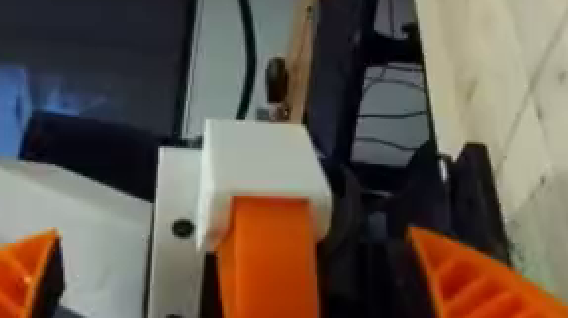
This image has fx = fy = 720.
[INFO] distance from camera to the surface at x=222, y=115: 2760 millimetres.
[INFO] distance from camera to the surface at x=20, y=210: 303 millimetres.
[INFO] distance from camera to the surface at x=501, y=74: 485 millimetres.
